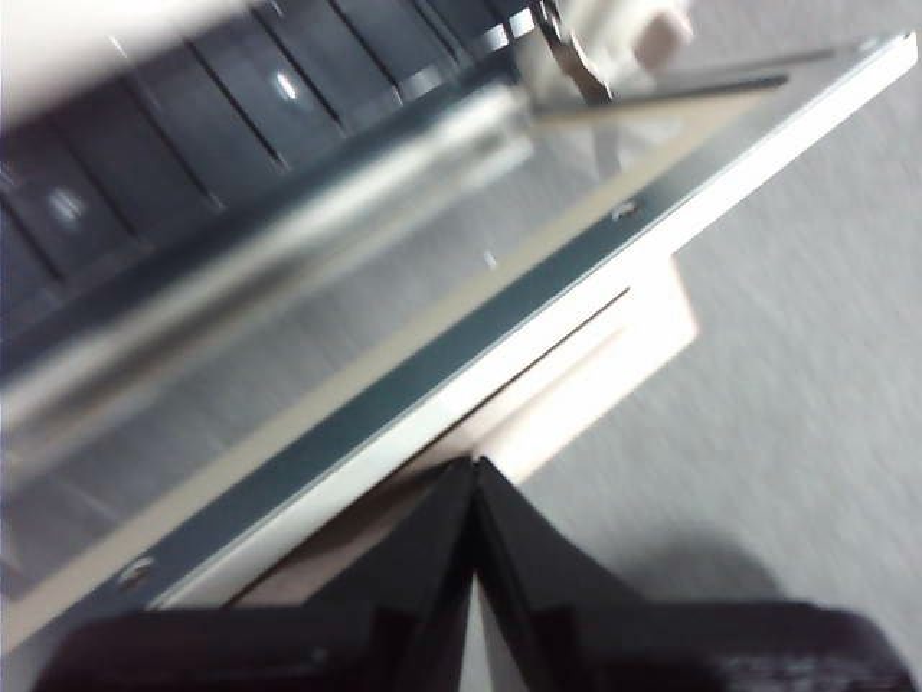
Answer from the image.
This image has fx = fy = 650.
1. To get my fingers lined up with the handle at [605, 362], which way and how far do I move sideways in cm?
3.1 cm to the right
2. In the wrist cam view, is the handle at [605, 362] up or down from where the gripper points, and by how much in cm?
1.2 cm up
3. Let me know the depth of the handle at [605, 362]. In cm, please.
15.8 cm
